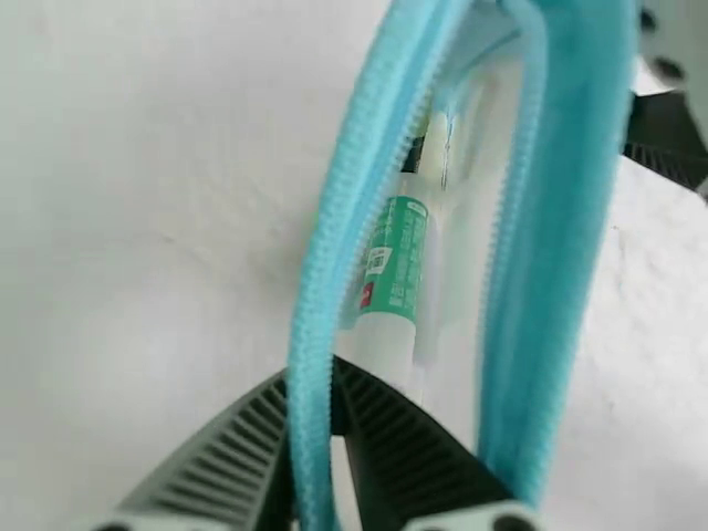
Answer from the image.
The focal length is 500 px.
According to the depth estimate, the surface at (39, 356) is 315 millimeters from the camera.
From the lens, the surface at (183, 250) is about 309 millimeters away.
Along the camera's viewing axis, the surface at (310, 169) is 303 millimeters out.
